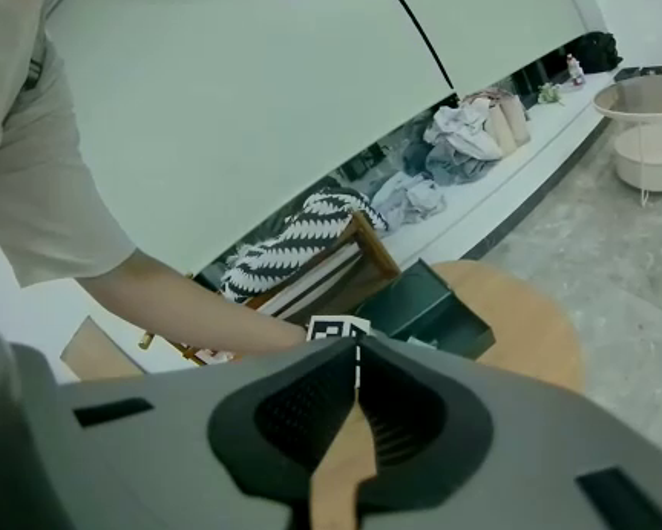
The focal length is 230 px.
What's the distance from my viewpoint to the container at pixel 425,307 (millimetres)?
446 mm
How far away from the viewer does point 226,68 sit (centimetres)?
72.6 cm
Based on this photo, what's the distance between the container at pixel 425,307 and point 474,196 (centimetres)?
74.3 cm
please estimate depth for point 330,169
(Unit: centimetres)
96.6 cm
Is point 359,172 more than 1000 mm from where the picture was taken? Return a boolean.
true
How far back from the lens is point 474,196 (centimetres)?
89.4 cm
